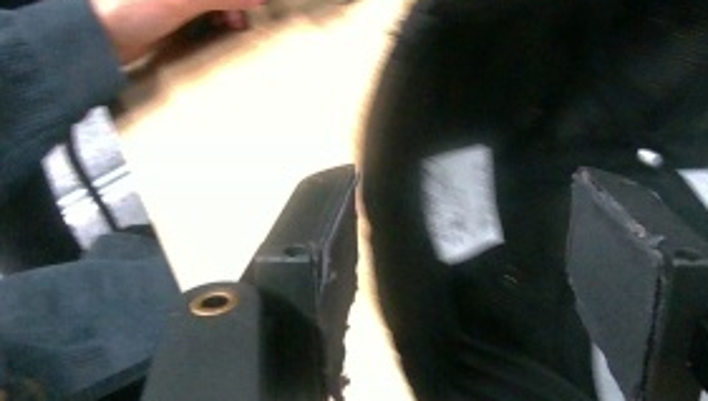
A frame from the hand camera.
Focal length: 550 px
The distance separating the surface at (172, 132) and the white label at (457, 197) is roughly 8.8 in.
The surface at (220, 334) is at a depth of 2.6 in.
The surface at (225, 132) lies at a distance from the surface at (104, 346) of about 5.7 in.
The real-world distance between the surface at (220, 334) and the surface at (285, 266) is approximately 0.5 in.
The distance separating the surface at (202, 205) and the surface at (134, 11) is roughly 6.3 in.
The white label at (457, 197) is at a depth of 9.7 in.
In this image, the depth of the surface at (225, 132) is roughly 14.5 in.
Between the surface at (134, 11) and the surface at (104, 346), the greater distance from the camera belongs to the surface at (134, 11).
